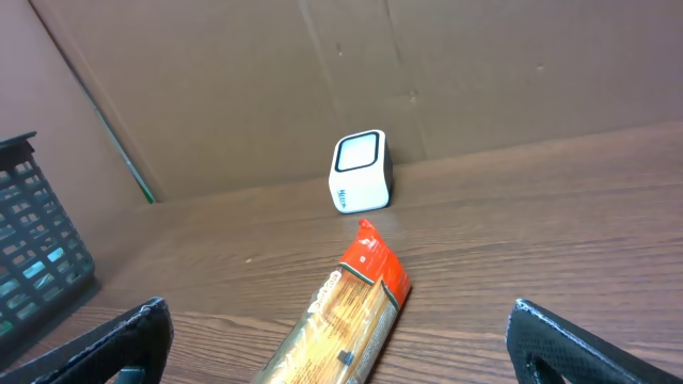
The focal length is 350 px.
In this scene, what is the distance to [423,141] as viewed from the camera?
0.624 metres

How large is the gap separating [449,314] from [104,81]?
99.6cm

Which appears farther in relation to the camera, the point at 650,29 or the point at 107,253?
the point at 107,253

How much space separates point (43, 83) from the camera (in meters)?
0.899

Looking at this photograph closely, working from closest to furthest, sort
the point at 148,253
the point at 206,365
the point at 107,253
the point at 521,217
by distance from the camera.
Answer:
1. the point at 206,365
2. the point at 521,217
3. the point at 148,253
4. the point at 107,253

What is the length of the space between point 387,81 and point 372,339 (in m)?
0.442

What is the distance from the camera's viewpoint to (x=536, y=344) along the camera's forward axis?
0.266 ft

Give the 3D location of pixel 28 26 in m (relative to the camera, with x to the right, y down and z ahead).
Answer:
(-0.792, -0.420, 0.878)

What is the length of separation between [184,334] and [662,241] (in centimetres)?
50.8

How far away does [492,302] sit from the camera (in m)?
0.310

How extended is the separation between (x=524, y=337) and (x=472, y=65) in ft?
1.728

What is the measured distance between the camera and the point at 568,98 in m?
0.504

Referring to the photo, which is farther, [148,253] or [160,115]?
[160,115]

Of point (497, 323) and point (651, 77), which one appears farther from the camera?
point (651, 77)

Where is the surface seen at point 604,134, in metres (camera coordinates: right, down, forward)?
(0.389, -0.081, 0.500)

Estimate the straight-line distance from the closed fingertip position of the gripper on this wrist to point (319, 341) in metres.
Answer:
0.197

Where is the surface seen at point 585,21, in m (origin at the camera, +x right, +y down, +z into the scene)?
(0.327, -0.223, 0.454)

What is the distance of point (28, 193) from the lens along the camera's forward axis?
51.5 cm

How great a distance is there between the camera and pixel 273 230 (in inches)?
23.24

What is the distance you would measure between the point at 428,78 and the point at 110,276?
679 mm

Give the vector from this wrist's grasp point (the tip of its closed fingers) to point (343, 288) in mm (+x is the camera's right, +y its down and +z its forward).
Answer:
(4, 54, 217)

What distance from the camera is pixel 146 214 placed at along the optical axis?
36.54 inches

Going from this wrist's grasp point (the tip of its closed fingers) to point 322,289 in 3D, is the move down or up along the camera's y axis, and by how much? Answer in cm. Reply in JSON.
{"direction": "down", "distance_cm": 5.5}

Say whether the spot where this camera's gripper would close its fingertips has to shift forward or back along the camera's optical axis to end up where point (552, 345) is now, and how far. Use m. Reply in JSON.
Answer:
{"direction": "back", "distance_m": 0.020}

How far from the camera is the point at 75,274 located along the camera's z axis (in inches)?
22.20

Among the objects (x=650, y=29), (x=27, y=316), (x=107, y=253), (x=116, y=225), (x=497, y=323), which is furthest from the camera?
(x=116, y=225)

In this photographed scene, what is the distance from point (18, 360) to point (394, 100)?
2.270 feet
